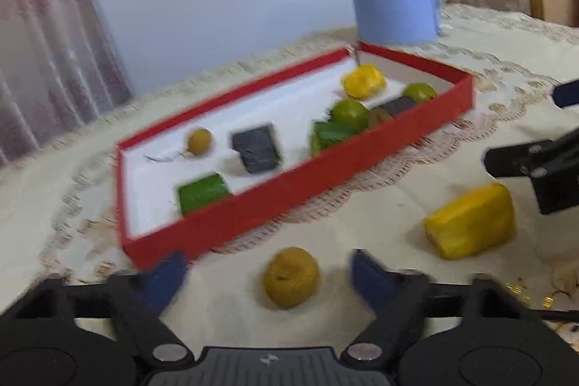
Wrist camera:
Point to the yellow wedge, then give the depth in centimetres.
(x=470, y=220), 14.2 cm
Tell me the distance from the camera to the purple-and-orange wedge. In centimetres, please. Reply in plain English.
The camera can't see the purple-and-orange wedge from here.
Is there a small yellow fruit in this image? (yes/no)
yes
